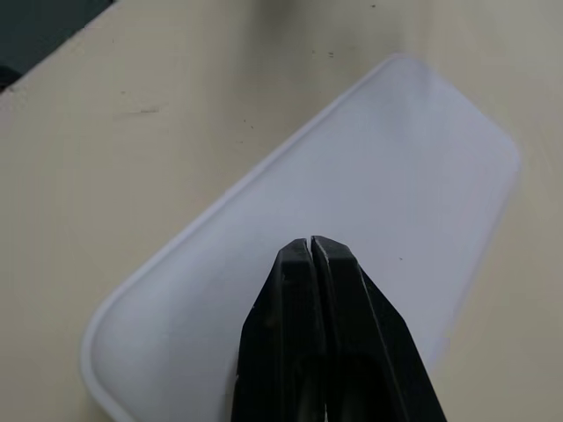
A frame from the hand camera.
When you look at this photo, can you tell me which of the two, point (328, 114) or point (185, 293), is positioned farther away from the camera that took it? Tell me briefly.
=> I'd go with point (328, 114).
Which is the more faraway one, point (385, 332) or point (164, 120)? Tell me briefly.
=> Point (164, 120) is the farther one.
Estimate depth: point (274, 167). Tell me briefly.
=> 0.138 meters.
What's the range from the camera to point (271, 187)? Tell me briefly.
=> The depth is 0.132 meters.
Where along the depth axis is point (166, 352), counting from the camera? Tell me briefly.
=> 0.092 meters, roughly.
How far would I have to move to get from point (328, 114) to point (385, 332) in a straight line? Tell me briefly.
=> Around 0.125 meters, point to point.
